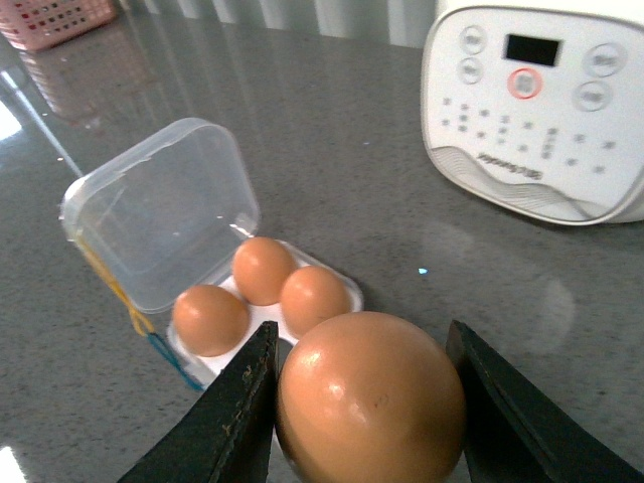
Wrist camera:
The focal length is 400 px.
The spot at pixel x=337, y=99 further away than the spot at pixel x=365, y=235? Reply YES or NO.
YES.
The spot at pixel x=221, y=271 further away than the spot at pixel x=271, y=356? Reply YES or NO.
YES.
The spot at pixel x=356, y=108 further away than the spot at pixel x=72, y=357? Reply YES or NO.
YES.
